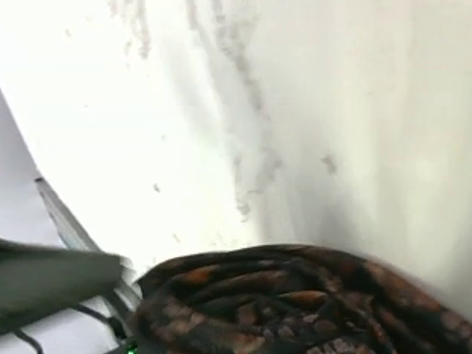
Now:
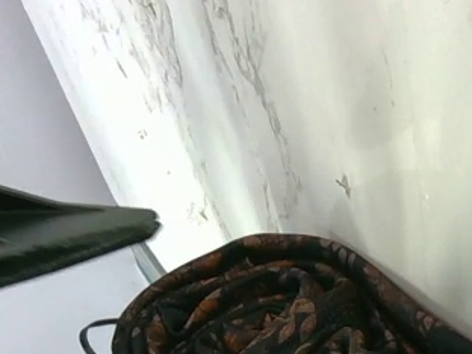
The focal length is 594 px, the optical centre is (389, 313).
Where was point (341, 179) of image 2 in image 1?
[326, 157]
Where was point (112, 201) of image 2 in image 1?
[35, 172]
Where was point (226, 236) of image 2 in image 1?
[183, 210]
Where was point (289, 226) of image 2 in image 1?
[261, 200]
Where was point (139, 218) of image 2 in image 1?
moved
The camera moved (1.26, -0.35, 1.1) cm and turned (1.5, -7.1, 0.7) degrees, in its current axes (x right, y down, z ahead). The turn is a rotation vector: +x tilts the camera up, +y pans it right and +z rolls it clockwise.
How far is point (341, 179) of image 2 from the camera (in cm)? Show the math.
Same point in image 1: (326, 157)
Lens distortion: small
With the camera's turn undone = (326, 157) rotated by (-1.5, 7.1, -0.7) degrees = (398, 175)
Shift in x = 398 - 341 = 57 px
Pixels from centre = 398 - 389 = 9 px
Depth = (focal length × move right - pixels from centre × move ahead) / shift = (594 × 1.26 - 9 × 1.1) / 57 = (748.44 - 9.9) / 57 = 738.54 / 57 = 13.0 cm
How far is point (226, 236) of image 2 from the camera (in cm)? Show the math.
Same point in image 1: (183, 210)
Lens distortion: small
With the camera's turn undone = (183, 210) rotated by (-1.5, 7.1, -0.7) degrees = (262, 231)
Shift in x = 262 - 226 = 36 px
Pixels from centre = 262 - 389 = -127 px
Depth = (focal length × move right - pixels from centre × move ahead) / shift = (594 × 1.26 - (-127) × 1.1) / 36 = (748.44 - (-139.7)) / 36 = 888.14 / 36 = 24.7 cm
